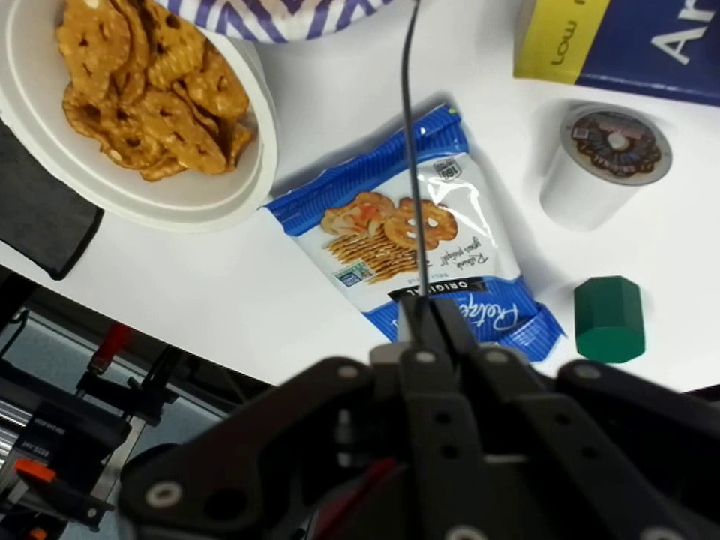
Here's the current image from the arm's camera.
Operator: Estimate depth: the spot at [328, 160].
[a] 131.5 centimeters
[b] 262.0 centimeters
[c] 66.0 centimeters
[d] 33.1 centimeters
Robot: d
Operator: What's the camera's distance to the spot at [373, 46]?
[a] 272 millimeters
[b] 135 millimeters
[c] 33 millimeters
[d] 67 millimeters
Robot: a
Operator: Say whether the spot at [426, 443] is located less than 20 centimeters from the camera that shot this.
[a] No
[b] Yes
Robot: b
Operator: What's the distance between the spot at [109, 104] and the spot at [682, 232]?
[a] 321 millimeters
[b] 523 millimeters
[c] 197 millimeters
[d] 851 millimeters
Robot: a
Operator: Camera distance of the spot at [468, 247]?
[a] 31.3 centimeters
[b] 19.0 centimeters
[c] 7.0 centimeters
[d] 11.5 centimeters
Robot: a
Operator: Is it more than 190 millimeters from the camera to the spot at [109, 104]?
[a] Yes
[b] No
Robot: a
